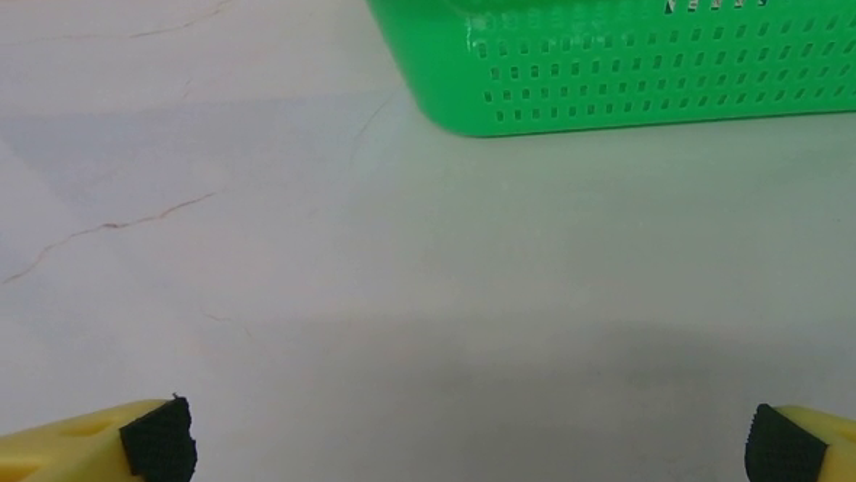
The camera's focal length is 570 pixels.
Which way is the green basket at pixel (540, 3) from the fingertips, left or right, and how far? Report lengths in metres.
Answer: 0.023 metres right
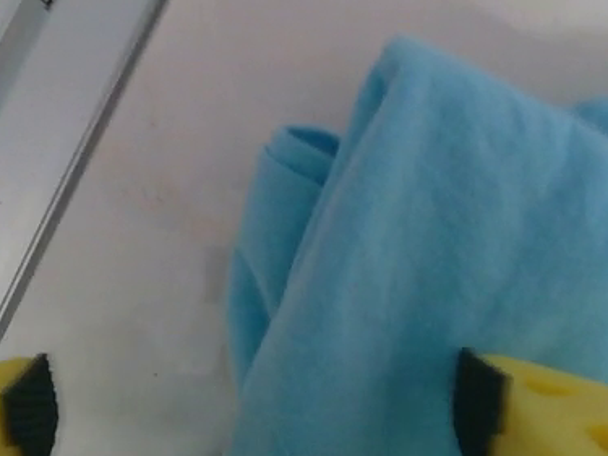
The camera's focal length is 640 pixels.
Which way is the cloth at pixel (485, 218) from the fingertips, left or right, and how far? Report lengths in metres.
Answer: 0.034 metres right
